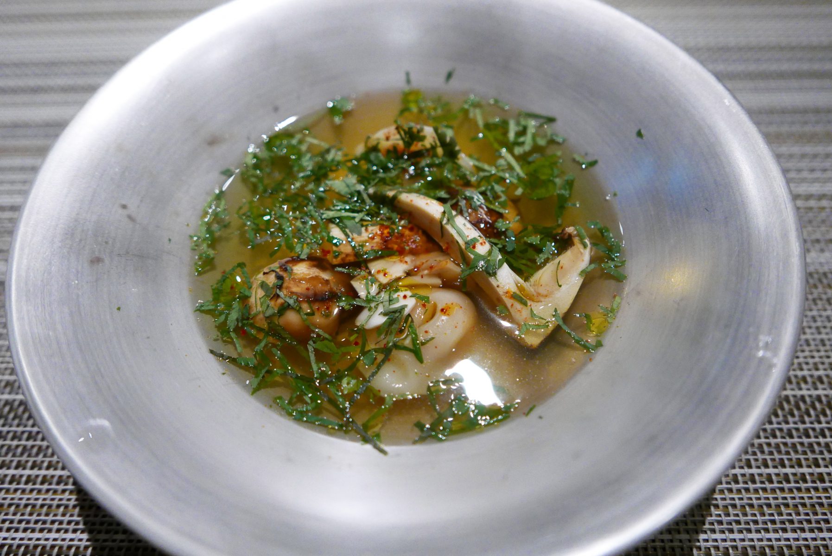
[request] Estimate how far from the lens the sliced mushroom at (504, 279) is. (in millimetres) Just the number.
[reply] 187
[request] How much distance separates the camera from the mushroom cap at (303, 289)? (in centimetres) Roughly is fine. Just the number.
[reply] 18
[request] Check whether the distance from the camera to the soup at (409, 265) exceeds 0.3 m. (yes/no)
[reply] no
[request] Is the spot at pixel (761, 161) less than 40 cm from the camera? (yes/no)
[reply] yes
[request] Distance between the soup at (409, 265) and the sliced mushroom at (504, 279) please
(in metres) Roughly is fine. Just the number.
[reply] 0.03
